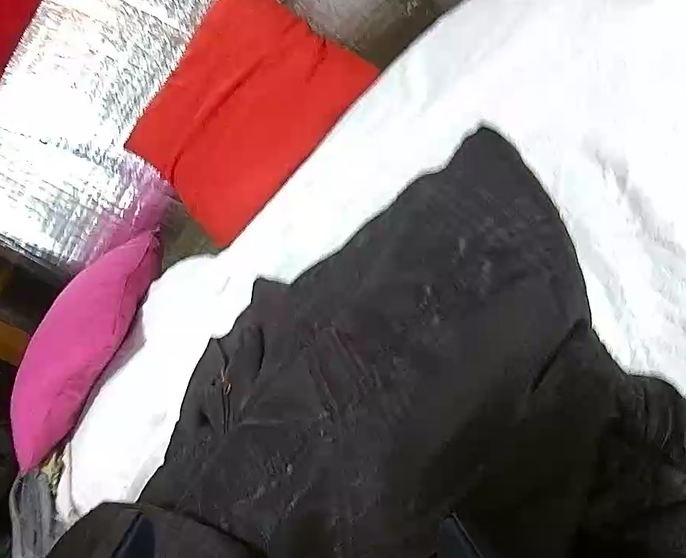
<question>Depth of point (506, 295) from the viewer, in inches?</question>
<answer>6.5 in.</answer>
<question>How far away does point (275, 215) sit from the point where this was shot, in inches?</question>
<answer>22.8 in.</answer>
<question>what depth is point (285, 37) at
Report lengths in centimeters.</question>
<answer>68.5 cm.</answer>
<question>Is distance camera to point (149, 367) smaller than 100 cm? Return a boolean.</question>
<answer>True</answer>
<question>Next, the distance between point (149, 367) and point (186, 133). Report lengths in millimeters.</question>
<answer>428 mm.</answer>
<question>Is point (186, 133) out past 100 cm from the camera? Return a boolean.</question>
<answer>False</answer>
